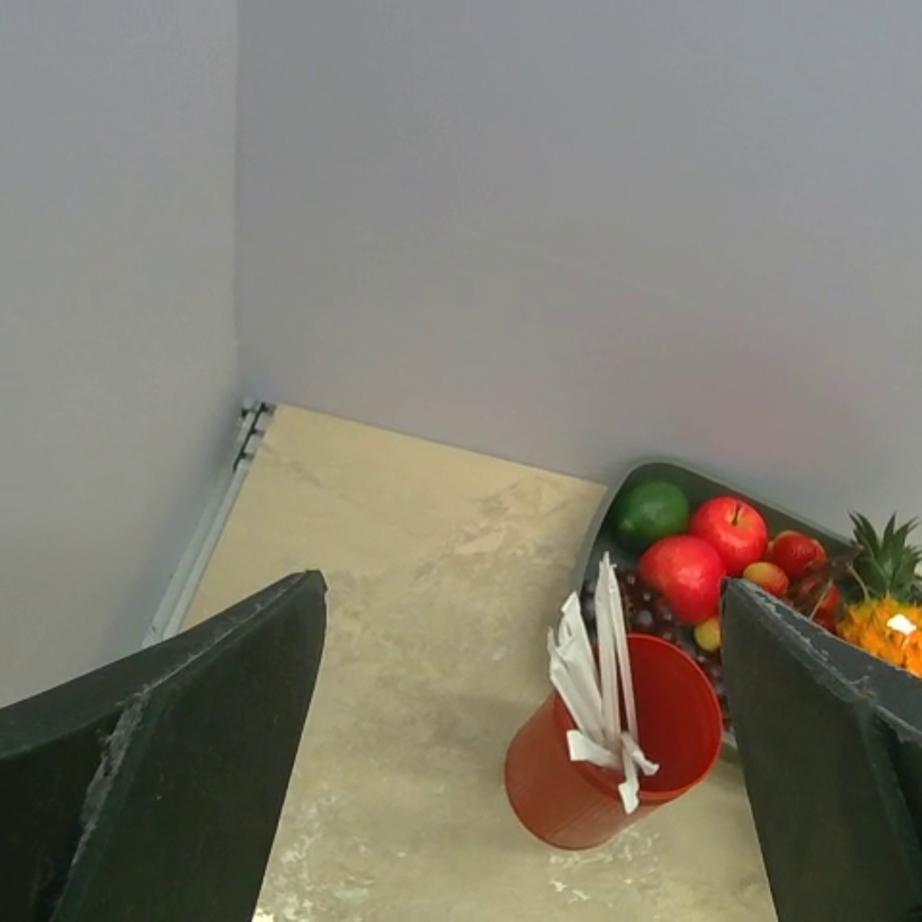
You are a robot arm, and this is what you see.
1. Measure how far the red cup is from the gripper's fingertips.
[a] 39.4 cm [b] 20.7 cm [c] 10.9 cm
[a]
